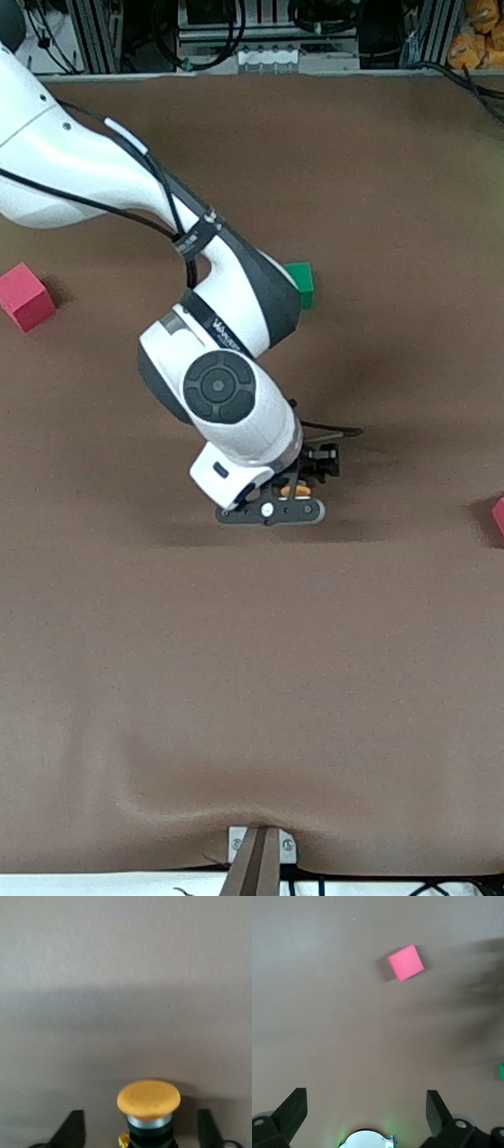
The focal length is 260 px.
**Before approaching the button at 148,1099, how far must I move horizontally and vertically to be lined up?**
The sideways and vertical offset from the gripper's axis to the button at 148,1099 is 0.5 centimeters right and 1.7 centimeters up.

